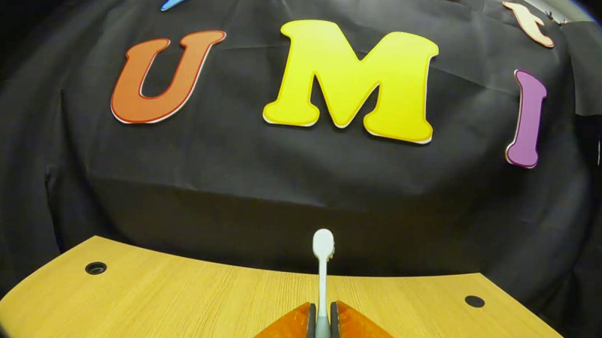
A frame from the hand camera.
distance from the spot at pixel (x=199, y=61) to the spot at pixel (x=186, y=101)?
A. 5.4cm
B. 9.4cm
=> B.
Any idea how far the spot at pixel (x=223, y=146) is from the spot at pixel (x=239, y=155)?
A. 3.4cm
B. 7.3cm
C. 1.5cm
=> A.
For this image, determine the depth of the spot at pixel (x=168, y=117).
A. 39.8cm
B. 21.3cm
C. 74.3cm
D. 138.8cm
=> A.
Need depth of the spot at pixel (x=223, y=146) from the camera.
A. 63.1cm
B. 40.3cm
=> B.
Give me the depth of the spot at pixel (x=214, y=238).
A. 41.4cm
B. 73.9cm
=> A.
